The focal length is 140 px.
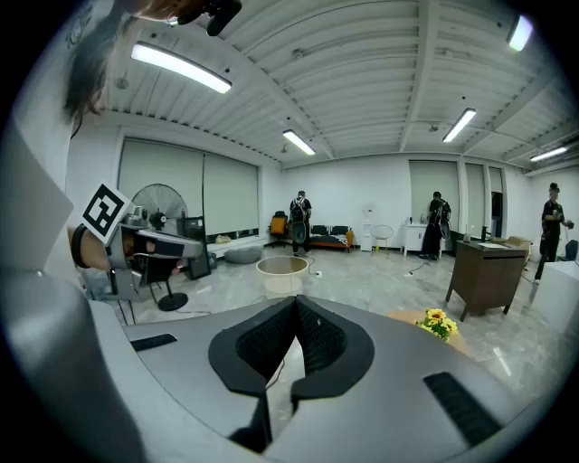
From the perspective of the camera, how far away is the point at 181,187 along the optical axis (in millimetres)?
2263

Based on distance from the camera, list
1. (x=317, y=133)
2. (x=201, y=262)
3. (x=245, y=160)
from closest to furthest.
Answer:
1. (x=201, y=262)
2. (x=317, y=133)
3. (x=245, y=160)

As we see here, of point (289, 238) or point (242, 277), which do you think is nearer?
point (242, 277)

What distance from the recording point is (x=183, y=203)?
3.708ft

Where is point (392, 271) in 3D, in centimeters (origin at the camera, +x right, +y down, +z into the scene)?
(168.4, 74.5, 211.8)

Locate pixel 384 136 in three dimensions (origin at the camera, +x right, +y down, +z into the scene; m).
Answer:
(2.061, -2.239, 2.545)

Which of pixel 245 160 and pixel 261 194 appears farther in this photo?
pixel 261 194

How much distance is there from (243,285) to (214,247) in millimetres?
1398

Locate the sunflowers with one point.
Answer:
[437, 323]

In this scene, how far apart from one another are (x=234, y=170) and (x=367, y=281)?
3.942 m

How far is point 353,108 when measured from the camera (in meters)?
1.811

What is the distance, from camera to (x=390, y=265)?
2.392m

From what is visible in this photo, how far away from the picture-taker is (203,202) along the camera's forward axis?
270.5 cm

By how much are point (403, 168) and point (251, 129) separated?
3.932 metres

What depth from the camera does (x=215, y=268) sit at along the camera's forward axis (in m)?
2.419

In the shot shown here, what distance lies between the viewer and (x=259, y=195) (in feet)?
13.420

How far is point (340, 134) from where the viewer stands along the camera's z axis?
2733 mm

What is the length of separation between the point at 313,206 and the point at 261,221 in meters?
1.703
